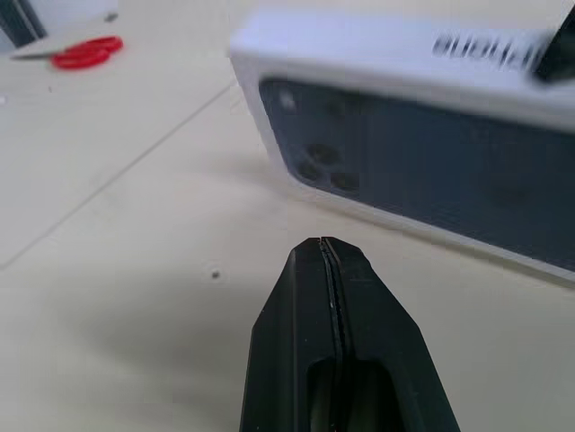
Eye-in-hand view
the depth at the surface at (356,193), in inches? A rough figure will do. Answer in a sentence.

The estimated depth of the surface at (356,193) from the camera is 6 inches.

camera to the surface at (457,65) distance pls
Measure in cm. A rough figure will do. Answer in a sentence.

The depth of the surface at (457,65) is 10 centimeters.

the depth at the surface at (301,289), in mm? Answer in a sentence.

From where the picture was taken, the surface at (301,289) is about 69 millimeters away.

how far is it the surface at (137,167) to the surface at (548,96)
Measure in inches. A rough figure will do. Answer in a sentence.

The vector from the surface at (137,167) to the surface at (548,96) has a length of 10 inches.

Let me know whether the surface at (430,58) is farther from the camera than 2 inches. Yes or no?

yes

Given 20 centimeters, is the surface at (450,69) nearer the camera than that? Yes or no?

yes

